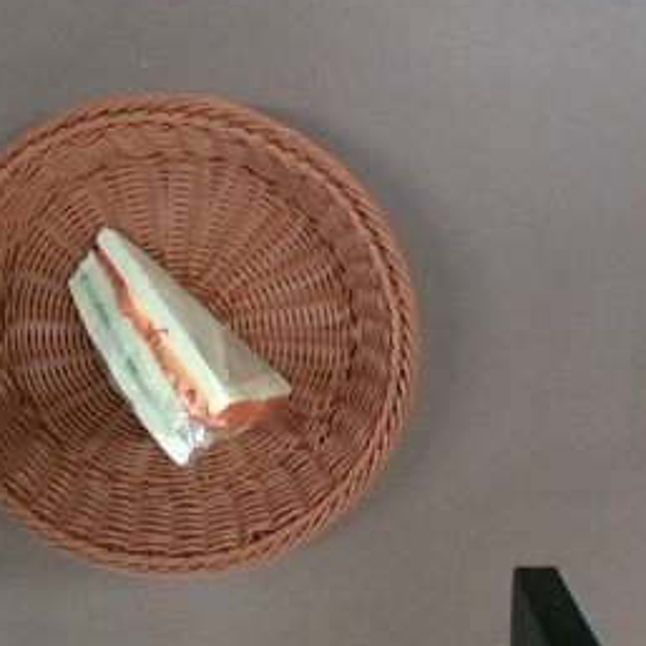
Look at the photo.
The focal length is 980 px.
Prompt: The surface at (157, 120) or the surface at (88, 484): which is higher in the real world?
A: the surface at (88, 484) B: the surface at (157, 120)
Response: B

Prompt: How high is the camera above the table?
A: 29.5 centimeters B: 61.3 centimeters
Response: B

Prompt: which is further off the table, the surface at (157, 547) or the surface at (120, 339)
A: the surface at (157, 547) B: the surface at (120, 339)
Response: B

